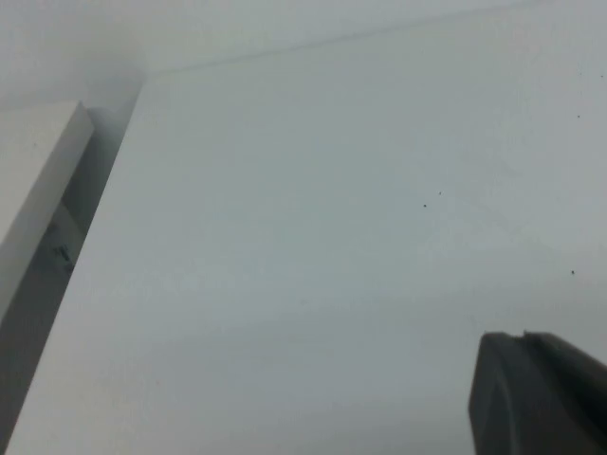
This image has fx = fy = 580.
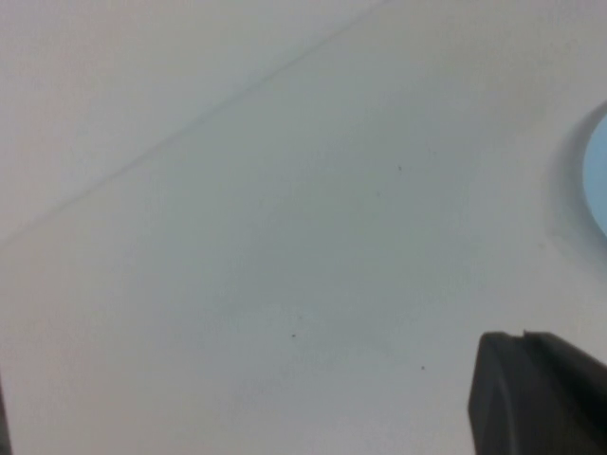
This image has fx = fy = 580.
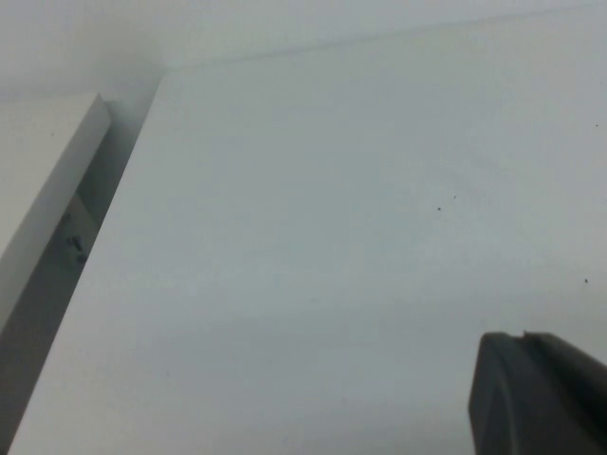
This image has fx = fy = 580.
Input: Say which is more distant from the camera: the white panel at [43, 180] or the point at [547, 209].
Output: the white panel at [43, 180]
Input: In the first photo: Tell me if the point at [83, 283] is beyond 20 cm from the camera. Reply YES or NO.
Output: YES
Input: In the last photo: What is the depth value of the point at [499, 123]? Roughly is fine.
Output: 41 cm
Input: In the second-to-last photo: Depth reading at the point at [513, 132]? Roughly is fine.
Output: 44 cm
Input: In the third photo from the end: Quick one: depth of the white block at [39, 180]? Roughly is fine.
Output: 48 cm
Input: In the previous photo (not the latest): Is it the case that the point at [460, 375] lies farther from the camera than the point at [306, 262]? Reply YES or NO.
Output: NO
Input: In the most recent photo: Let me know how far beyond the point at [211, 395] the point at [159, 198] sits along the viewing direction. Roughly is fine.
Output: 14 cm
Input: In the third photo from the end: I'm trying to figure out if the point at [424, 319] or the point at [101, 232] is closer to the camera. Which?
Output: the point at [424, 319]
